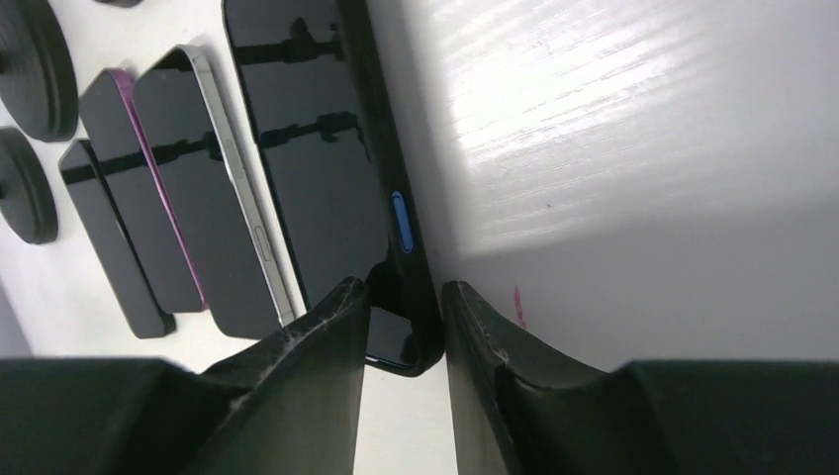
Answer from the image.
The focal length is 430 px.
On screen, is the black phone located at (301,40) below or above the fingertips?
The black phone located at (301,40) appears above the fingertips in the shot.

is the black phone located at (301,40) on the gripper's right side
No.

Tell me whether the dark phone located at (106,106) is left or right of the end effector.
The dark phone located at (106,106) is positioned to the gripper's left.

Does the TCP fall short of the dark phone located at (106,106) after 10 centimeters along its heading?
Yes.

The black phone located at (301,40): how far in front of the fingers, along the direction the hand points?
The fingertips would draw level with the black phone located at (301,40) after a forward move of 6.0 centimeters.

